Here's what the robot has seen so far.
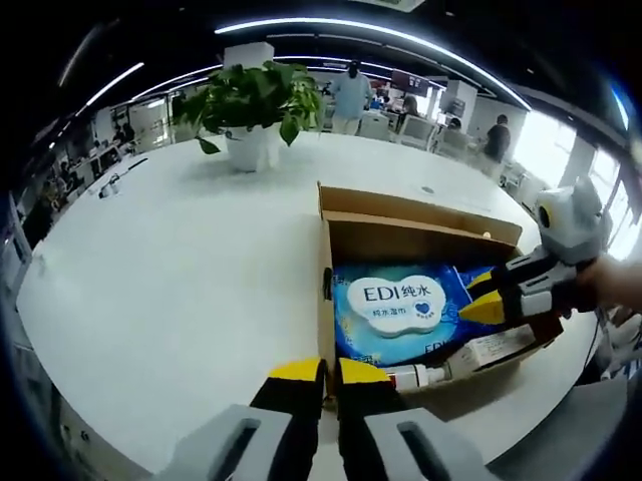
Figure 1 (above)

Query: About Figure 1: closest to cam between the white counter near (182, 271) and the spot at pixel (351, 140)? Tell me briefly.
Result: The white counter near (182, 271) is the nearer one.
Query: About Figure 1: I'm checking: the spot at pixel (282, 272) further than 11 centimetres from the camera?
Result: Yep.
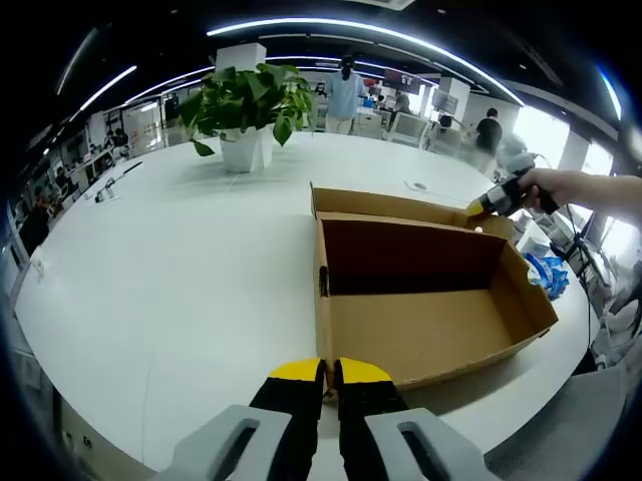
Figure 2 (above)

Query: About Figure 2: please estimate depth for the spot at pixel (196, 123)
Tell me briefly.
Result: The depth is 32.7 centimetres.
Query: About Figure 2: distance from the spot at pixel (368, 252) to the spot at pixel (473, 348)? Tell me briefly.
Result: It comes to 17.8 centimetres.
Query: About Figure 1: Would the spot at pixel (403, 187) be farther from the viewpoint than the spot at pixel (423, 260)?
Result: Yep.
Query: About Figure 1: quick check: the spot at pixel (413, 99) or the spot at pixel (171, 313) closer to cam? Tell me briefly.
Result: The spot at pixel (171, 313), I think.
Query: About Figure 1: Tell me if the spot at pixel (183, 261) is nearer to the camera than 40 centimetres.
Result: Yep.
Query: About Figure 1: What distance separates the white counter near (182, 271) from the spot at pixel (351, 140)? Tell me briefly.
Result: My estimate is 85.5 centimetres.
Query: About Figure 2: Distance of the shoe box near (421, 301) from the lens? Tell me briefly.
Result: About 24.6 centimetres from the camera.
